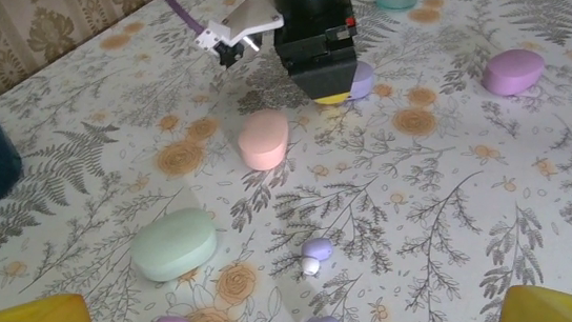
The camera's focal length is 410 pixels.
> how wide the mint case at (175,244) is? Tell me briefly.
Something like 5.8 cm.
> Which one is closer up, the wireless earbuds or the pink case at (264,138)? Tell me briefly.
The wireless earbuds, by the look of it.
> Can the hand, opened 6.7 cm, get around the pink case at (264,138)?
Yes.
